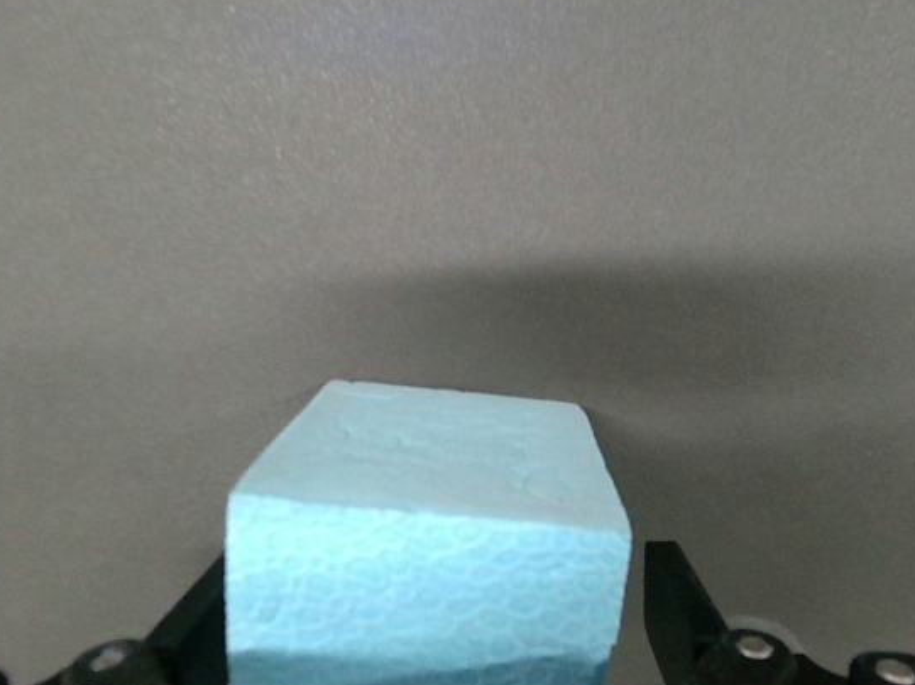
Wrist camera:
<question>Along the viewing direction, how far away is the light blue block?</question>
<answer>about 98 mm</answer>
